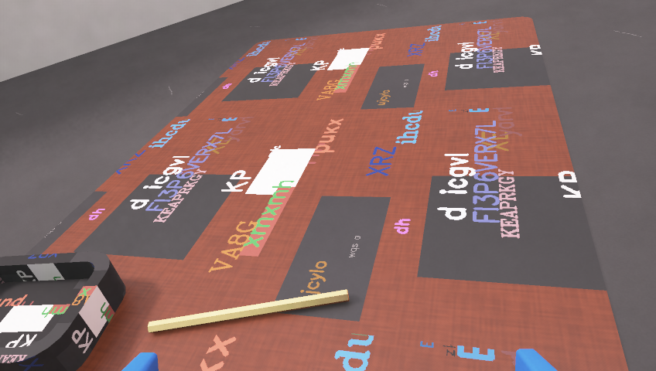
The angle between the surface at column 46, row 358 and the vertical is 0 degrees.
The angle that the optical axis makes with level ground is 34 degrees.
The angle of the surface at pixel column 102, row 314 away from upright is 0 degrees.
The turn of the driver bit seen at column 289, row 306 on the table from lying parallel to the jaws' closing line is 3 degrees.
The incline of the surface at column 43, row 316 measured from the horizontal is 0 degrees.
